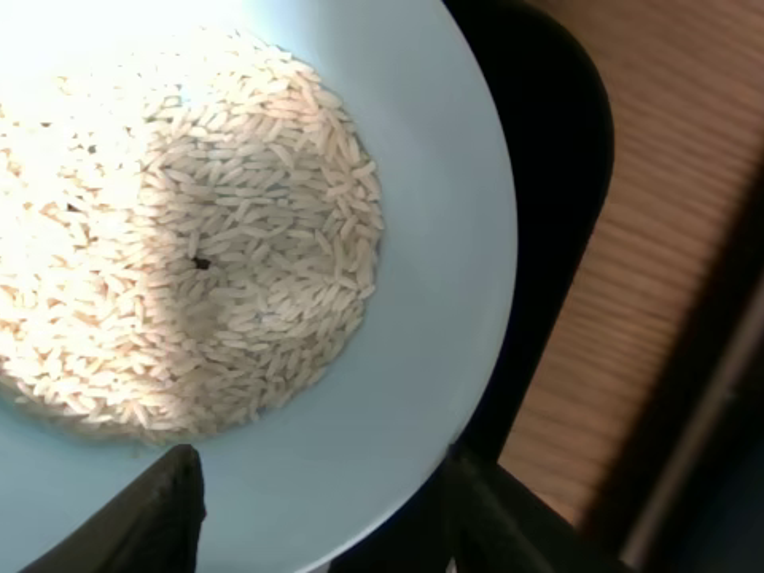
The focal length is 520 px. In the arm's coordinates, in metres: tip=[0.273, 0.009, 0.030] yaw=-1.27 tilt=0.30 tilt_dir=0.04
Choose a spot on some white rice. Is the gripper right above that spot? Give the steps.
White rice: at (129, 182)
Going straight down, the gripper lands at: (306, 395)
Gap right in the image ≈ -0.041 m
Gap up in the image ≈ 0.053 m
Image right, in the arm's axes = (cos(yaw), sin(yaw)) = (cos(-1.27), sin(-1.27)) = (0.296, -0.955)
Image up, in the arm's axes = (-sin(yaw), cos(yaw)) = (0.955, 0.296)
Move = gap right × image right + gap up × image up = -0.041 × (0.296, -0.955) + 0.053 × (0.955, 0.296) = (0.038, 0.055) m
Target = tip + move = (0.273, 0.009) + (0.038, 0.055) = (0.311, 0.064) m
Length of the move = √(0.038² + 0.055²) = 0.067 m
Lined up (within 0.02 m)? 0.067 ≥ 0.02, so no
